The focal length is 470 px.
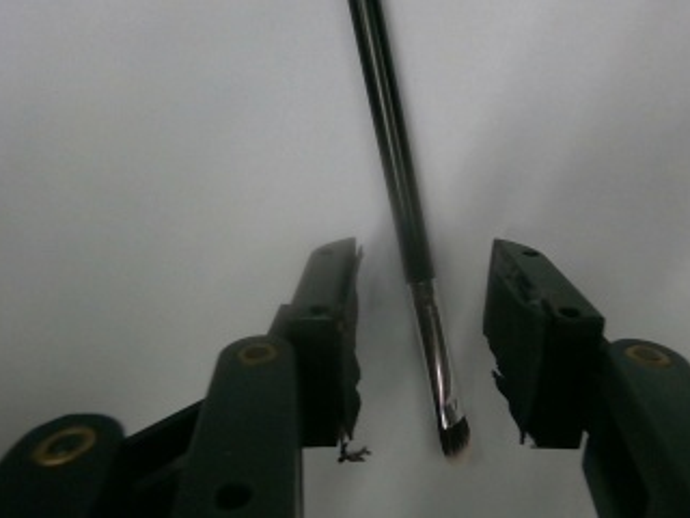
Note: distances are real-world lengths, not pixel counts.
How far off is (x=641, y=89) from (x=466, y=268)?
0.060 meters

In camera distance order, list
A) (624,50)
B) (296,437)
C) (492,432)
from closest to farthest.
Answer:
(296,437) < (624,50) < (492,432)

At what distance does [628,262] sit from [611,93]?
1.67 inches

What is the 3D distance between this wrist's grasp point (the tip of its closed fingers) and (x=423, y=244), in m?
0.012

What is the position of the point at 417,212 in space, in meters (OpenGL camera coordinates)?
(0.018, 0.012, -0.117)

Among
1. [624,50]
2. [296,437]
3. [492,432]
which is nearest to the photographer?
[296,437]

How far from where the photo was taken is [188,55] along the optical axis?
11.8cm

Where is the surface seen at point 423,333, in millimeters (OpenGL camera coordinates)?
(21, -20, -122)

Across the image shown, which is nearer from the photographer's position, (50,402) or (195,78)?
(195,78)

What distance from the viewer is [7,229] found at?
132 mm

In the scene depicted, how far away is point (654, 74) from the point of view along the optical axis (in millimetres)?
107

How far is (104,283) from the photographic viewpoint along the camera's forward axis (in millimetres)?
132

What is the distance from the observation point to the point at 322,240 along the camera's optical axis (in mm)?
123

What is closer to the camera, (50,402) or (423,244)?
(423,244)

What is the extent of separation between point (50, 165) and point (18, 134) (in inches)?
0.43

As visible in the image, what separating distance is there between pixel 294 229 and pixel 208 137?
3.2 cm

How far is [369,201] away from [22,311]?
102 mm

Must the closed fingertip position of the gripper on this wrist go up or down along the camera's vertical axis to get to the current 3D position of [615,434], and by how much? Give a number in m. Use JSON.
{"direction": "down", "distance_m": 0.017}

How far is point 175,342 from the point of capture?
133 mm

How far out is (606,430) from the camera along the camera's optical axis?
0.061 m

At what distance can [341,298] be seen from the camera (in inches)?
3.24

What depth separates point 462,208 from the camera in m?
0.118

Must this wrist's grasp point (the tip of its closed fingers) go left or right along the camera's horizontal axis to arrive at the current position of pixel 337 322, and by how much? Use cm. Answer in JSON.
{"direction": "left", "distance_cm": 1.8}

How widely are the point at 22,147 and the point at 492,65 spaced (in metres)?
0.122

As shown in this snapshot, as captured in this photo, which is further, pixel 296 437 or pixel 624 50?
pixel 624 50

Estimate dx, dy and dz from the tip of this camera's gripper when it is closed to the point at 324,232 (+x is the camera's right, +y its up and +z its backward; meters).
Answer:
(-0.022, 0.013, -0.011)

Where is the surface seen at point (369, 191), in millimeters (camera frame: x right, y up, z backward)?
(7, 17, -119)
